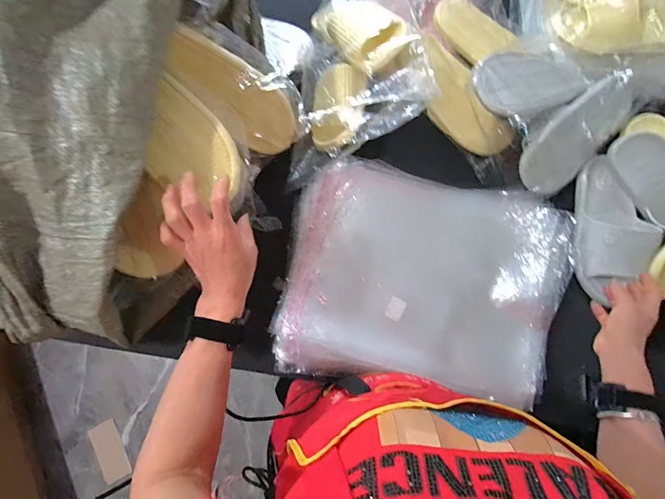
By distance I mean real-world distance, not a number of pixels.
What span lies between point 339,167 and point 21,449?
1450 millimetres

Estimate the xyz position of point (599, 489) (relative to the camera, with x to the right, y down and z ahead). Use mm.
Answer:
(163, 146, 215)

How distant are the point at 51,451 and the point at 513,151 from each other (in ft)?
5.560

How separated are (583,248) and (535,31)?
1.515ft

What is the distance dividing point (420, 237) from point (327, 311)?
196 mm

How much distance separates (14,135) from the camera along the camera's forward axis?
0.344 metres

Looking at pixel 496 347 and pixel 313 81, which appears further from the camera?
pixel 313 81

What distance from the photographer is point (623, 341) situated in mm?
436

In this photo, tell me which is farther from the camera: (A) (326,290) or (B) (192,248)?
(A) (326,290)

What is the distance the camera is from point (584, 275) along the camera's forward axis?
0.601m

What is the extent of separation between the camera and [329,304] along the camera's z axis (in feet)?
1.881

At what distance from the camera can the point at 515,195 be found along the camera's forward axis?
0.595 metres

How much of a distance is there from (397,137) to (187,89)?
1.276 feet

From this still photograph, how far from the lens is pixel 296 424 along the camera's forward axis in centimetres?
48.5

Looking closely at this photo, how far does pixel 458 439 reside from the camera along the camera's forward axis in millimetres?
239

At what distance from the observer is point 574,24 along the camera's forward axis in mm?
701

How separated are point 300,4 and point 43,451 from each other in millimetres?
1614

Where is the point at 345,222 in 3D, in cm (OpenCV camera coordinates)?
(2.2, -4.5, 60.2)

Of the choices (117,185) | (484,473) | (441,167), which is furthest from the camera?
(441,167)

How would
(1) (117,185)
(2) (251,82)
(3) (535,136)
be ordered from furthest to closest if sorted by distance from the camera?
(3) (535,136) > (2) (251,82) > (1) (117,185)

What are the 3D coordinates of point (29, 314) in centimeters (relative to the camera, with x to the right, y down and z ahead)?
(-32.0, 6.9, 39.2)

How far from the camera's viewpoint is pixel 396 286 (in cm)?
58.6

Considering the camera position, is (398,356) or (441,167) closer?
(398,356)
